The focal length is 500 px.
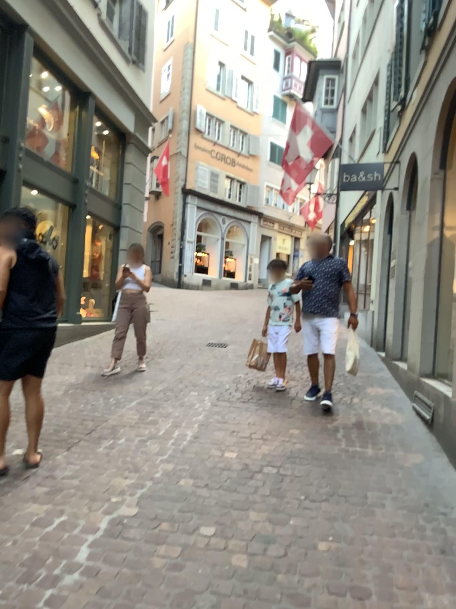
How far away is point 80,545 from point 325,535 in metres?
1.16

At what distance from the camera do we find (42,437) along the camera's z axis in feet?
11.9

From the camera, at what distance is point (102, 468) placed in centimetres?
314

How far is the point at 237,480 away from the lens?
3064mm

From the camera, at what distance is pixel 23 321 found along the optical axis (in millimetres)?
3078

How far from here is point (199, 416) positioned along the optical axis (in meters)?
4.23

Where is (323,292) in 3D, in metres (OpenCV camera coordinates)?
(0.93, -0.05, 4.90)

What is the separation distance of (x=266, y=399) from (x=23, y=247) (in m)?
2.69

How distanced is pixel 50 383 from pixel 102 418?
3.89ft

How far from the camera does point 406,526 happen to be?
8.52 feet

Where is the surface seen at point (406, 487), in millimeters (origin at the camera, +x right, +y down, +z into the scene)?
(1085, 1148, 3049)

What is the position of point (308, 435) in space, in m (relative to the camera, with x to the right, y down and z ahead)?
(0.63, 1.06, 3.90)

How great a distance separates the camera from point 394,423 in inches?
167

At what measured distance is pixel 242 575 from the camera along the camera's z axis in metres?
2.12

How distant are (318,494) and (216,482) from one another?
60 cm

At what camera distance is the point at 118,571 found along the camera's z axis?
6.98ft

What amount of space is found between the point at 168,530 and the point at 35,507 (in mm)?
746
